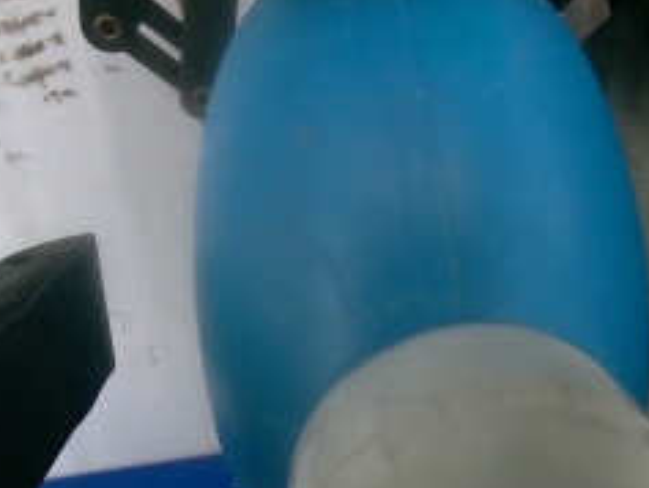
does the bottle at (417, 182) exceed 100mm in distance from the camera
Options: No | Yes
No
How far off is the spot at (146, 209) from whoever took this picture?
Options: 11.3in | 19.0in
11.3in
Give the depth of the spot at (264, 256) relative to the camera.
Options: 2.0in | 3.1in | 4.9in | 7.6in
3.1in
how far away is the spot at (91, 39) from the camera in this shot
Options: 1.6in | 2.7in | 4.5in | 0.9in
4.5in
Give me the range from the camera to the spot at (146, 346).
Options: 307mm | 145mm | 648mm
307mm
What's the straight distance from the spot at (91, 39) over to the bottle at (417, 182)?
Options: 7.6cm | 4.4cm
7.6cm
